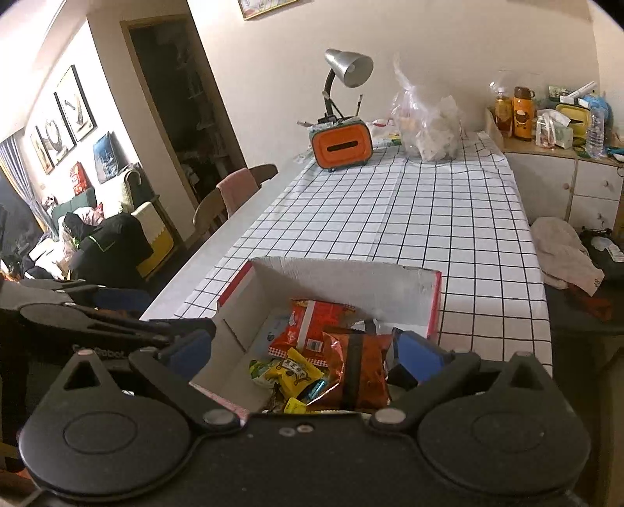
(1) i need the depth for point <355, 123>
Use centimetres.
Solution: About 80.6 centimetres.
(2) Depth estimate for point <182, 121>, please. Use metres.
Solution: I'd estimate 2.954 metres.
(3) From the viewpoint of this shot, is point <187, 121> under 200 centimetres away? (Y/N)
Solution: N
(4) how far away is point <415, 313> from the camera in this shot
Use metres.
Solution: It's about 0.371 metres away.
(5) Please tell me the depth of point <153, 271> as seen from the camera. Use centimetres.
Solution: Around 194.4 centimetres.
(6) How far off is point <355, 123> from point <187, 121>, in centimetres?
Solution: It's about 300.9 centimetres.
